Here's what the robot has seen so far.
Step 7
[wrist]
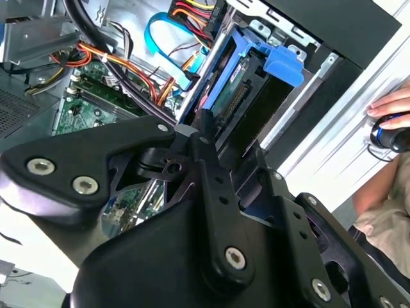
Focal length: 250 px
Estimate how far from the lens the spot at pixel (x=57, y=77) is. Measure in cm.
34.7 centimeters
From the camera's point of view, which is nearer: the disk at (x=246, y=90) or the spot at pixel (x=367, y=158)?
the disk at (x=246, y=90)
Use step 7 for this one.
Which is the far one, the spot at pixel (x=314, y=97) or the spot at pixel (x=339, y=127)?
the spot at pixel (x=339, y=127)
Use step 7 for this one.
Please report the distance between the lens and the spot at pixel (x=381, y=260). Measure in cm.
54.4 centimeters
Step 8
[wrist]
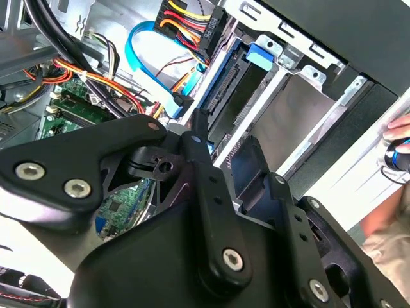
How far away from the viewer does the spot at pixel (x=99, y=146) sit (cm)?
8.4 centimeters
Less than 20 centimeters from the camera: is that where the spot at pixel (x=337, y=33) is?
yep
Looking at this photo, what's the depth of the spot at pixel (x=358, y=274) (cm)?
9.1 centimeters
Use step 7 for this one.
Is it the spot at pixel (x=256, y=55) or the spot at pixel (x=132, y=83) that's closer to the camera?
the spot at pixel (x=256, y=55)
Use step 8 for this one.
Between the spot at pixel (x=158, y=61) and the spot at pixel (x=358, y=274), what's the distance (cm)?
29.1 centimeters
